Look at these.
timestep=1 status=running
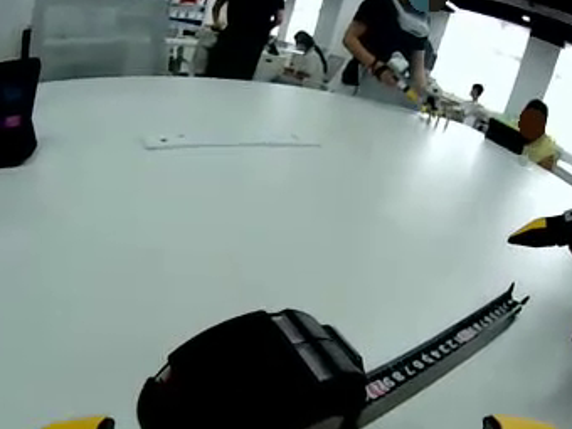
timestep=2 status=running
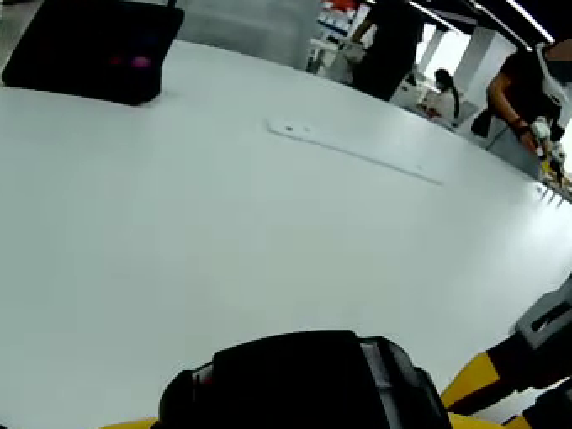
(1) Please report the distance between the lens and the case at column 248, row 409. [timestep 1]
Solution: I'd say 8.8 cm.
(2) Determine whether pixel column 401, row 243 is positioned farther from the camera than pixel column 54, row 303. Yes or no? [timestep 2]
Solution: yes
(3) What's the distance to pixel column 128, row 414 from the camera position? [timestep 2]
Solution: I'd say 12.6 cm.
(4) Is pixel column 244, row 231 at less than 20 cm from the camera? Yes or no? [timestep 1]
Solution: no
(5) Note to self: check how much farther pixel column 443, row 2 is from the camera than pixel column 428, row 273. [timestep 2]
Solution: That's about 475.4 cm.
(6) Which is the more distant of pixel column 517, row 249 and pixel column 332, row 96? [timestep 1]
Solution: Looks like pixel column 332, row 96.
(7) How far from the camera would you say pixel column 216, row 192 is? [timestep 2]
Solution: Looks like 29.8 cm.
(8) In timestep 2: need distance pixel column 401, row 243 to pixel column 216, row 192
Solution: Somewhere around 17.9 cm.
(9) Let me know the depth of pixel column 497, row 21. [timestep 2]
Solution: It's 432.9 cm away.
